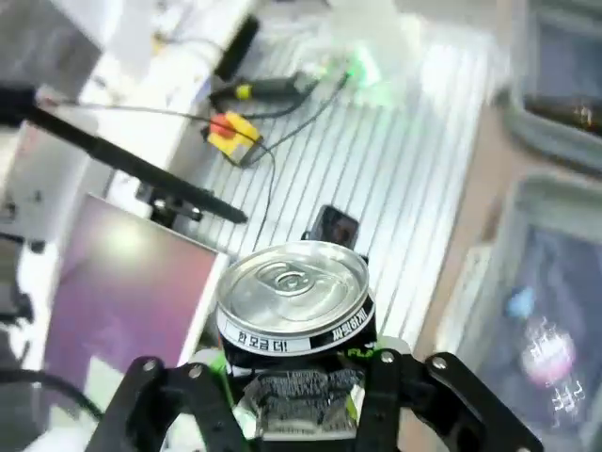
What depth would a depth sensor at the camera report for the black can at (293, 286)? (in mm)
about 120 mm
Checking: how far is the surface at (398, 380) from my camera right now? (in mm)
about 93 mm
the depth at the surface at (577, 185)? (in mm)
about 254 mm
